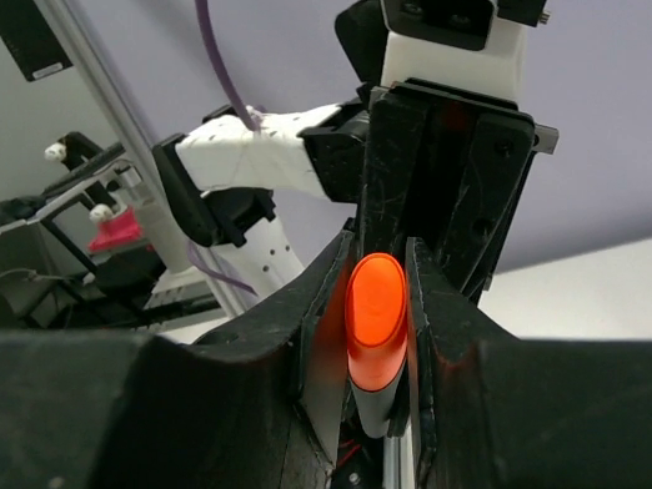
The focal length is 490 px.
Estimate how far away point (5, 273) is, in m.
2.314
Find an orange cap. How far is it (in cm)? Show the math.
Pixel: (377, 286)
Opposite edges: (376, 253), (376, 391)
Size in the image = 391 − 253 = 138 px
True size ≈ 3.5 cm
Depth = focal length × true size / size in the image = 490 × 3.5 / 138 = 12.4 cm
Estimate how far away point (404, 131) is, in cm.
19.2
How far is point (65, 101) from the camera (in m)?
2.046
